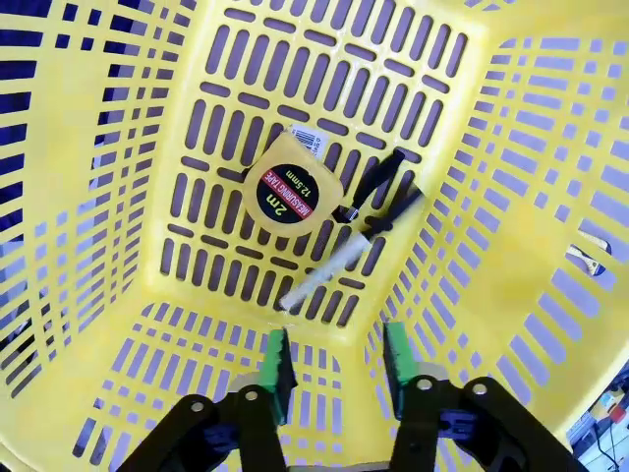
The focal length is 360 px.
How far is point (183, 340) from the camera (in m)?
0.24
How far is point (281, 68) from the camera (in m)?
0.21
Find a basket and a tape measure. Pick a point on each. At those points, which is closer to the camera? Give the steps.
Basket: pixel (142, 280), depth ≈ 26.4 cm
Tape measure: pixel (293, 192), depth ≈ 22.3 cm
Depths: 22.3 < 26.4
Closer: tape measure
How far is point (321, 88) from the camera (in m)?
0.22
